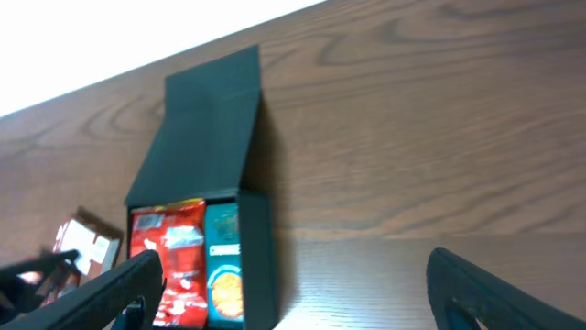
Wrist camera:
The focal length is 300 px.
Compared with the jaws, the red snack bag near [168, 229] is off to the left.
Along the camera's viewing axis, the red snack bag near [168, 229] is 41 cm out.
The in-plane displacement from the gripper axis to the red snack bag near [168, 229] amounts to 17 cm left and 18 cm down.
